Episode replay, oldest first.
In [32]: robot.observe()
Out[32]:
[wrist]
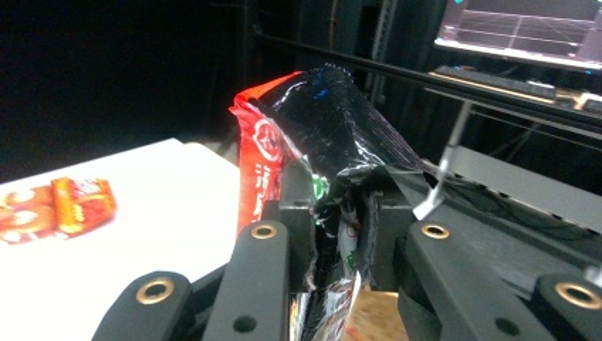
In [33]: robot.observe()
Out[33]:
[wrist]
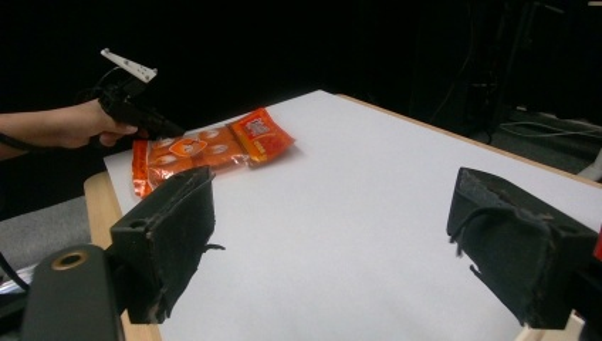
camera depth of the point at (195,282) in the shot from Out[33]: 31.3 cm.
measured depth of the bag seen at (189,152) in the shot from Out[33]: 50.4 cm.
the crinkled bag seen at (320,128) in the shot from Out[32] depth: 10.3 cm.
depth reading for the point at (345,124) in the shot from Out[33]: 60.1 cm.
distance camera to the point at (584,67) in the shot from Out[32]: 113.6 cm.
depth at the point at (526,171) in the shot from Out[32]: 140.3 cm.
